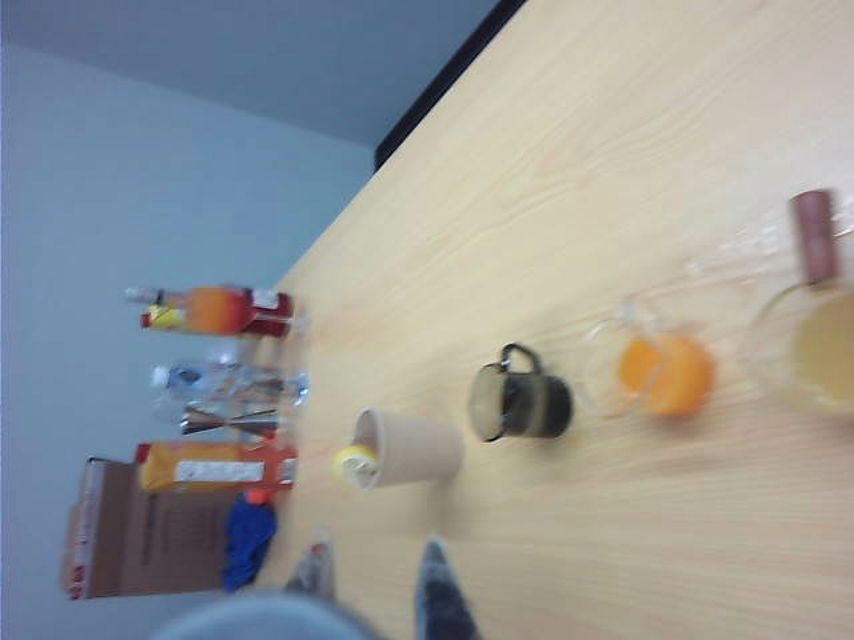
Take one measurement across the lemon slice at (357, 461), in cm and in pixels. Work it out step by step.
True size ≈ 3.8 cm
Edge pixels: (346, 480), (367, 446)
Apparent size = sqrt((367 - 346)^2 + (480 - 446)^2) = 40 px
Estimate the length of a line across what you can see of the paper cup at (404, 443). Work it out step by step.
True size ≈ 8.8 cm
Edge pixels: (371, 448), (459, 436)
Apparent size = sqrt((459 - 371)^2 + (448 - 436)^2) = 89 px
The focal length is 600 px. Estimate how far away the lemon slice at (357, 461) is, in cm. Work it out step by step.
Depth = focal length * true size / apparent size = 600 * 3.8 / 40 = 57.0 cm
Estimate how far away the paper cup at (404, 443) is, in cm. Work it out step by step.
Depth = focal length * true size / apparent size = 600 * 8.8 / 89 = 59.3 cm
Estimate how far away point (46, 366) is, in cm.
183.8
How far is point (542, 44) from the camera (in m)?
0.574
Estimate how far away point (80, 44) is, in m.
2.125
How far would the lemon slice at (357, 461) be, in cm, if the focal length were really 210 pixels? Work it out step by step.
Depth = focal length * true size / apparent size = 210 * 3.8 / 40 = 19.9 cm
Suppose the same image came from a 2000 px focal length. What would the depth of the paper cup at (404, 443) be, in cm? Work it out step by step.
Depth = focal length * true size / apparent size = 2000 * 8.8 / 89 = 197.8 cm
